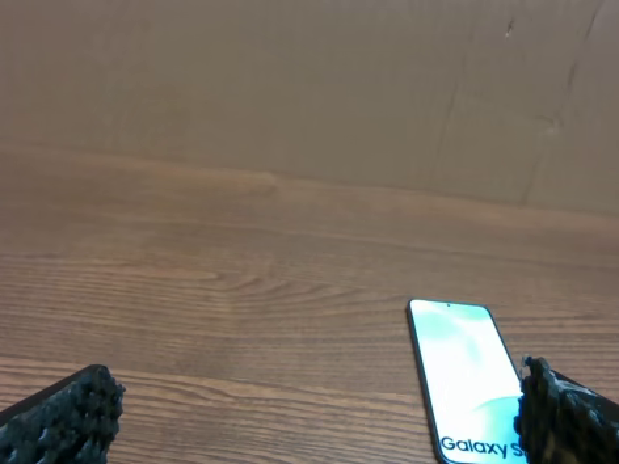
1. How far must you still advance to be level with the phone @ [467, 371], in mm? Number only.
174
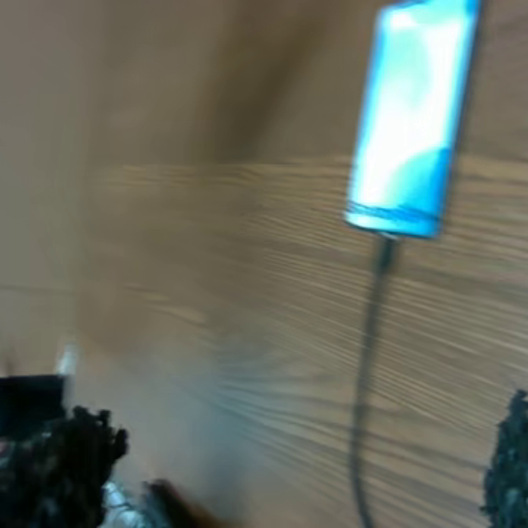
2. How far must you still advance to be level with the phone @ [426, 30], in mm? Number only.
275
